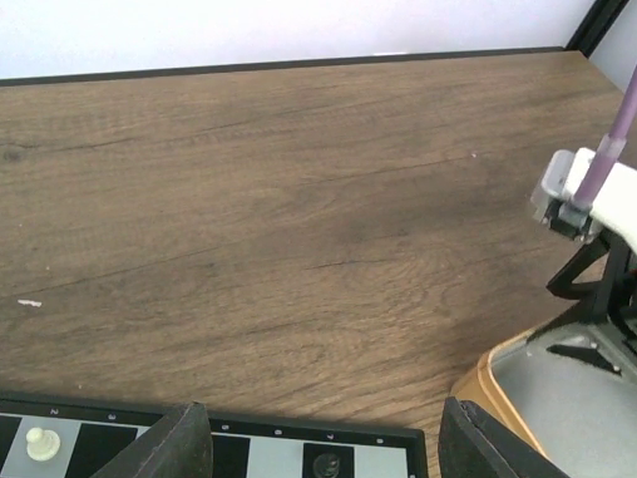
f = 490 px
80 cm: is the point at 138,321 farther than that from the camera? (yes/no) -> No.
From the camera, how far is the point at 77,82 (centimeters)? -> About 48.0 cm.
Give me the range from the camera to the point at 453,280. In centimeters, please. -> About 41.0 cm.
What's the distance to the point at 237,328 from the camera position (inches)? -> About 13.7 in.
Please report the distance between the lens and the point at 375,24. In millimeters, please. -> About 600 mm.
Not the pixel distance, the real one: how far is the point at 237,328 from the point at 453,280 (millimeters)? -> About 184 mm.
